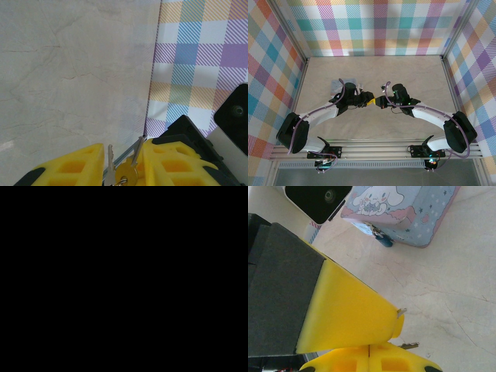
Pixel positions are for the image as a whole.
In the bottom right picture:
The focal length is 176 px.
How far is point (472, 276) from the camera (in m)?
0.21
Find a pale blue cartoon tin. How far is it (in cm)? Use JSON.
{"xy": [412, 205], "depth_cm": 22.1}
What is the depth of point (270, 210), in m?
0.11
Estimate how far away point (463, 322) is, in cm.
20.3
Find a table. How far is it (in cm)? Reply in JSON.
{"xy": [458, 285], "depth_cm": 22.1}
